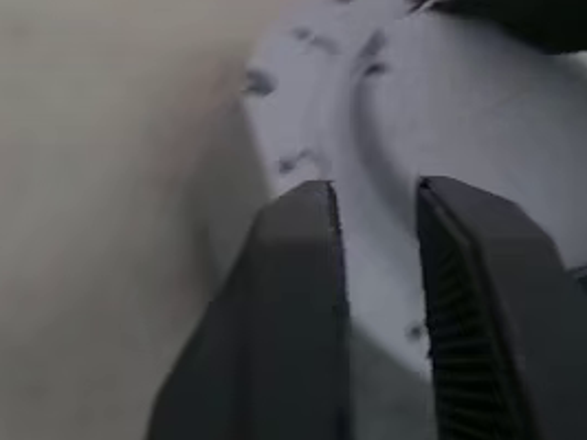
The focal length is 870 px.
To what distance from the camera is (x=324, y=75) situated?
148 mm

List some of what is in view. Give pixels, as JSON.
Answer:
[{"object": "grey side wall", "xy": [236, 201]}]

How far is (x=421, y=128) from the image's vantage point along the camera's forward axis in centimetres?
14.2

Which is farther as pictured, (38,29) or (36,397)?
(38,29)

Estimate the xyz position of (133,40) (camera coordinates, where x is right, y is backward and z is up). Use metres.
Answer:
(-0.034, -0.179, 0.038)

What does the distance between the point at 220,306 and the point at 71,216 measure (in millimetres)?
80

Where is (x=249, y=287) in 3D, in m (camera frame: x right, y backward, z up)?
(-0.004, -0.076, -0.006)

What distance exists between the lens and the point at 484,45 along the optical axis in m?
0.163

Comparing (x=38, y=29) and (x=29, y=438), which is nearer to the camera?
(x=29, y=438)

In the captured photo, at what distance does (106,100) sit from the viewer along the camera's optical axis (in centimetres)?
16.8

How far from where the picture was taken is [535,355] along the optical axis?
0.217ft

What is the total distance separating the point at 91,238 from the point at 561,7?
0.101 m

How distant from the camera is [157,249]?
0.150 meters

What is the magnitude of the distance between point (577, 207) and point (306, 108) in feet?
0.158

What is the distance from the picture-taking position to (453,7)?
164 mm

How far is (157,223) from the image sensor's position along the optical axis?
0.504ft

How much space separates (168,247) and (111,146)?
0.024 metres

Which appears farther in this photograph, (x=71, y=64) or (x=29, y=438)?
(x=71, y=64)
